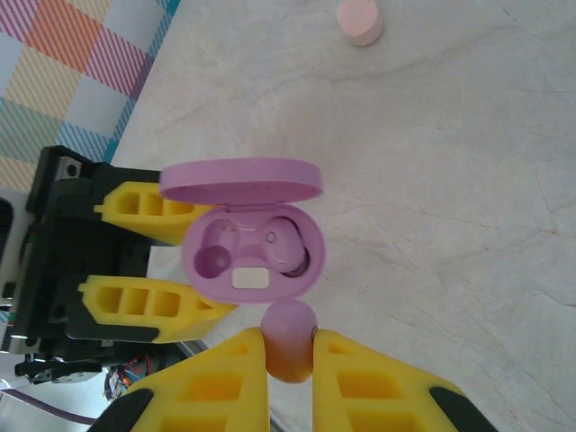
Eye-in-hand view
For the lid versus the pink oval case, the deeper object is the pink oval case.
Judging from the image, the earbud near x=286, y=256 is about 24 millimetres long.
The true width of the earbud near x=286, y=256 is 15 millimetres.
The pink oval case is roughly 55 millimetres across.
